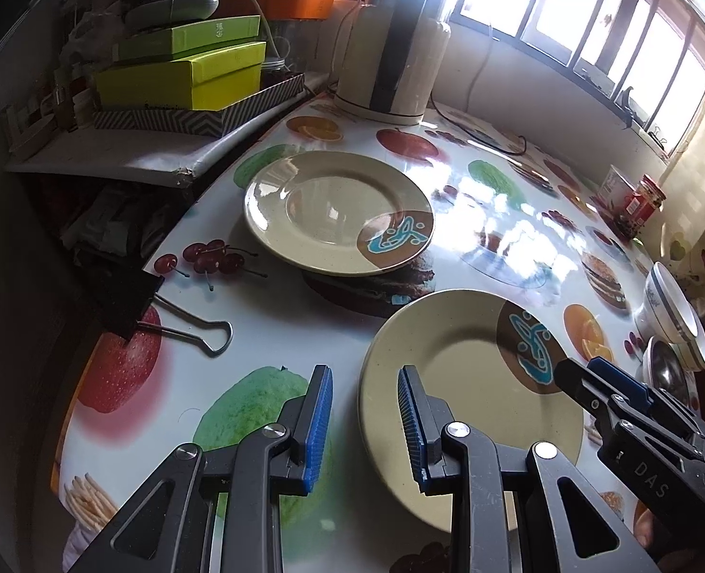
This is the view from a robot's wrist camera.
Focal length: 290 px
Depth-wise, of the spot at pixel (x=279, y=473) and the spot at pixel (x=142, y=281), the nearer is the spot at pixel (x=279, y=473).
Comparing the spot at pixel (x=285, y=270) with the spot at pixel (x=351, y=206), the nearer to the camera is the spot at pixel (x=285, y=270).
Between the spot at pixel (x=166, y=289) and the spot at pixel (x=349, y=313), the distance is 124 mm.
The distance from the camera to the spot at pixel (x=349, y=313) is 181 mm.
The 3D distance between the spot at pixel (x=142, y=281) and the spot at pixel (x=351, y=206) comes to 169 mm.
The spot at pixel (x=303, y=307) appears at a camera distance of 178 mm.
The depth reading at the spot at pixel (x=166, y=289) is 167 mm.
